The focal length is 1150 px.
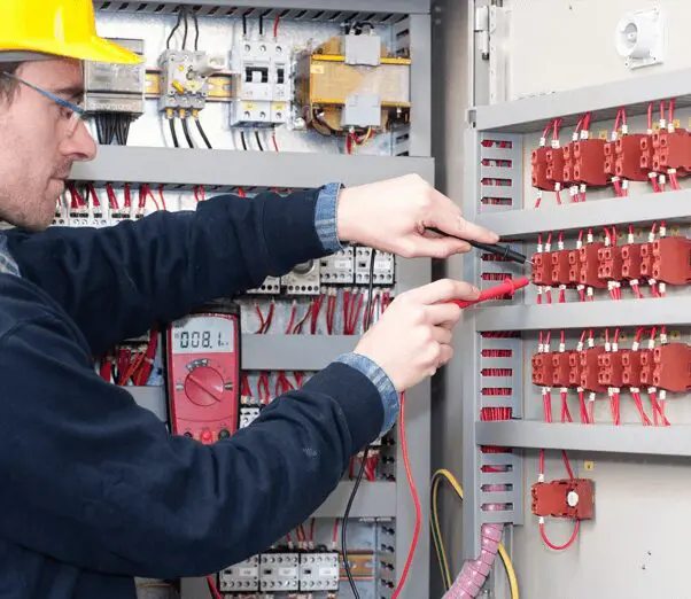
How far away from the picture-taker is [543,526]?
2.11 m

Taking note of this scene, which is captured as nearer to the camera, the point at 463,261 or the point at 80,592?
the point at 80,592

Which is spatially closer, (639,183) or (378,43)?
(639,183)

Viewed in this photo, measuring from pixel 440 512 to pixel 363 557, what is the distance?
19 centimetres

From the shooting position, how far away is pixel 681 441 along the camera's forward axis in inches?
68.6

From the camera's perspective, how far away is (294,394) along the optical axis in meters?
1.64

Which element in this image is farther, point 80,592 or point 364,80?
point 364,80

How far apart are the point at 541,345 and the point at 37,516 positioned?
98 centimetres

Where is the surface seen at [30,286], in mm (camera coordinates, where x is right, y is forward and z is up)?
(-418, 1529, 18)

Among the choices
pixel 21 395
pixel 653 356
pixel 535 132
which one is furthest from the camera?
pixel 535 132

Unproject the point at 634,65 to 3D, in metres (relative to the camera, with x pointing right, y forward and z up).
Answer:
(0.48, 1.91, 0.39)

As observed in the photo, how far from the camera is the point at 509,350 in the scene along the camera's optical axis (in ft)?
7.13

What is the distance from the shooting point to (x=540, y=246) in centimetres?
206

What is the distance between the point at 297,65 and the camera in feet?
8.01

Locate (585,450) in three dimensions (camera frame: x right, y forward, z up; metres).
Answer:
(0.40, 1.93, -0.25)

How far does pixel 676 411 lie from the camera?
185cm

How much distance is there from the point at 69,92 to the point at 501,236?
2.62 ft

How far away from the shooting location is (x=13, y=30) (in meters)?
1.62

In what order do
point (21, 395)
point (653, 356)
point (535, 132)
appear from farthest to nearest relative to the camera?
point (535, 132) → point (653, 356) → point (21, 395)

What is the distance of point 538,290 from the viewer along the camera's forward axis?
83.5 inches

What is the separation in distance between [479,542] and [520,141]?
75 cm

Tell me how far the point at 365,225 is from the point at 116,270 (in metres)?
0.46

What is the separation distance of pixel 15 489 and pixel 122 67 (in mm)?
1127
